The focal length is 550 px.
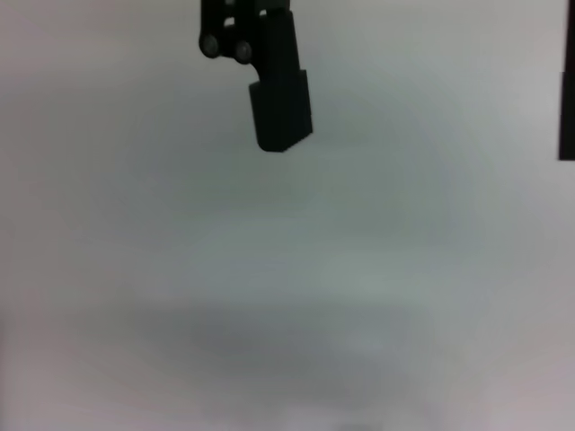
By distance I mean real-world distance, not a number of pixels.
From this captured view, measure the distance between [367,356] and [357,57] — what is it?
0.133 m

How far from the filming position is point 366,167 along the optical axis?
23.6 centimetres

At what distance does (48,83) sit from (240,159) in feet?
0.319

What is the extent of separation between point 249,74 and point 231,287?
0.325 feet

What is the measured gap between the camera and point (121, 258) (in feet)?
0.751

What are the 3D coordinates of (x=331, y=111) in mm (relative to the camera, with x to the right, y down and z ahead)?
(23, -48, 245)

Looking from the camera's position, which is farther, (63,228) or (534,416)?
(63,228)

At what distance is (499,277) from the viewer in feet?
0.720

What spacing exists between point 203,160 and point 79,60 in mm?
79

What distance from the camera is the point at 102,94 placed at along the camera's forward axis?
25.2 centimetres

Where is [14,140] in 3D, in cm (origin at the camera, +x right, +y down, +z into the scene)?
(-11.9, -3.5, 24.7)

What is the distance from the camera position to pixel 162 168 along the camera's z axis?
0.240m

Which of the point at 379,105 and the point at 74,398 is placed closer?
the point at 74,398

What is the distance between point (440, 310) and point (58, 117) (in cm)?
18.5

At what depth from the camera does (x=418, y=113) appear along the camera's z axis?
0.243 metres

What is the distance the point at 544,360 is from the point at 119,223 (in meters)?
0.178

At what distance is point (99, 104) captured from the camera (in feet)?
0.821

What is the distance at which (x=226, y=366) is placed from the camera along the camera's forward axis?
0.703 ft

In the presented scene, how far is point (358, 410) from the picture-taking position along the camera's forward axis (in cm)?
20.8

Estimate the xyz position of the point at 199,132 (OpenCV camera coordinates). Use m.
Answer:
(-0.036, -0.039, 0.244)
